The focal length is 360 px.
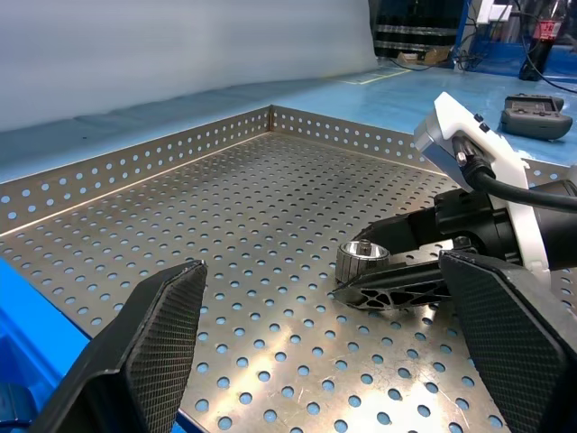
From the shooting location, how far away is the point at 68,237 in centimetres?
28.6

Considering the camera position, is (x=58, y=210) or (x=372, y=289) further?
(x=58, y=210)

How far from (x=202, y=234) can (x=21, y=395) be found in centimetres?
17.0

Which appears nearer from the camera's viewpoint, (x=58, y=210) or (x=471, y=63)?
(x=58, y=210)

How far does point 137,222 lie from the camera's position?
1.010 ft

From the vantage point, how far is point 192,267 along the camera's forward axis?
0.097 meters

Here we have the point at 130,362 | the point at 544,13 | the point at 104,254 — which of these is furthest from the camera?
the point at 544,13

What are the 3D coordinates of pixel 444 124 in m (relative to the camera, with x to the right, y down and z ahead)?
(0.073, -0.044, 0.167)

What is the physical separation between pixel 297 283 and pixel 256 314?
1.49 inches

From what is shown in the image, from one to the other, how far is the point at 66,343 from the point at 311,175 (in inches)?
12.03

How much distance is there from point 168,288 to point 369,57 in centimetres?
124.8

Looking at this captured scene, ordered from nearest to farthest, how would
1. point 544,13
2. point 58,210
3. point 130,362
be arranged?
point 130,362 < point 58,210 < point 544,13

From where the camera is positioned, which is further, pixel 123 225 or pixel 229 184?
pixel 229 184

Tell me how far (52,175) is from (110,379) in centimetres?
30.8

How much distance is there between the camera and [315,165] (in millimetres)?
425

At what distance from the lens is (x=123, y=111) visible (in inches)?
22.89

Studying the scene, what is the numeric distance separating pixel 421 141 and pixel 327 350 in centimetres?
12.5

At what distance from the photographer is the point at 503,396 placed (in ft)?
0.248

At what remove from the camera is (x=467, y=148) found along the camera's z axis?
0.537 feet

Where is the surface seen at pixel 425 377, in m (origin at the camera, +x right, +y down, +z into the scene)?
(0.074, 0.085, 0.191)

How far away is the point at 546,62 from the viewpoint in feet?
3.489

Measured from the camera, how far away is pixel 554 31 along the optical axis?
1012 millimetres

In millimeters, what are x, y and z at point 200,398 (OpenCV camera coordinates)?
(-44, 89, 176)
